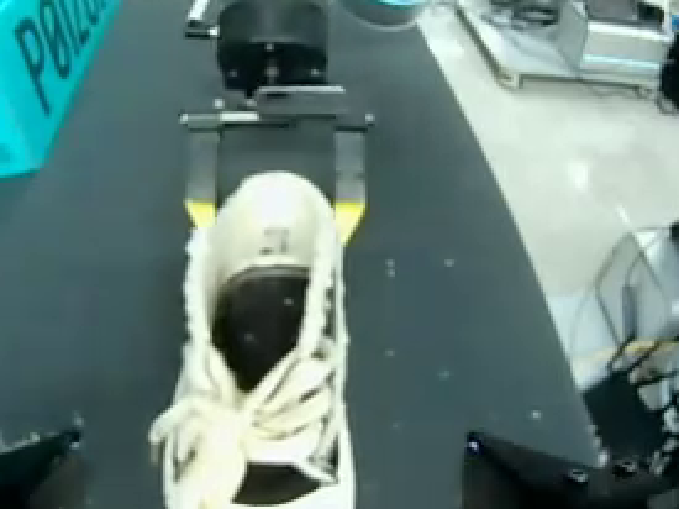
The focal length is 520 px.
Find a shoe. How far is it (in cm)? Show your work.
Location: (253, 433)
Endpoints: (176, 396), (341, 387)
Size in pixels = √((341 - 176)² + (396 - 387)²) = 165 px
True size ≈ 7.6 cm
Depth = focal length · true size / size in pixels = 520 · 7.6 / 165 = 24.0 cm
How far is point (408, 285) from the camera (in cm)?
35.2
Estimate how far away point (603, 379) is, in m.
0.894
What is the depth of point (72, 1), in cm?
51.9
